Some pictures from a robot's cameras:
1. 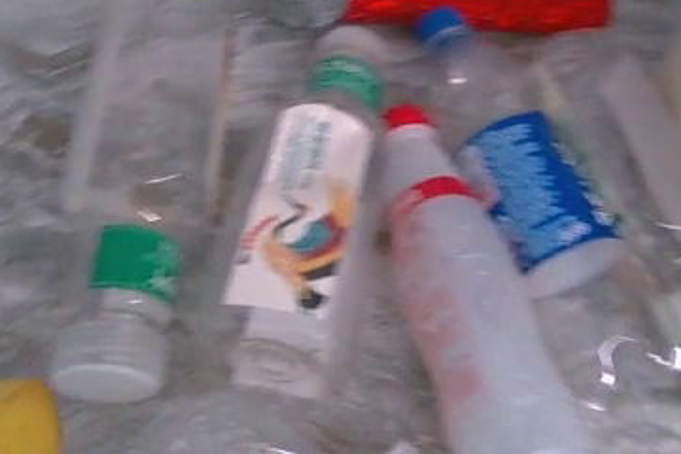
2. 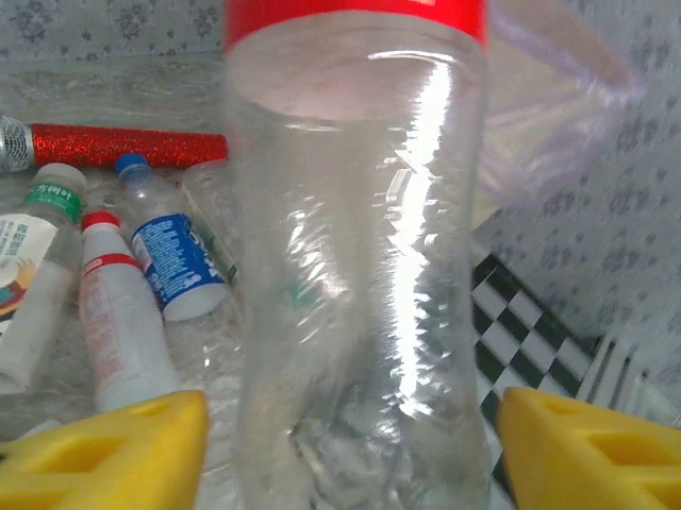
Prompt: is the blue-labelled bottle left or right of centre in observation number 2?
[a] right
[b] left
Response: b

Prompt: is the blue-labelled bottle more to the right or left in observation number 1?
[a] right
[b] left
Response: a

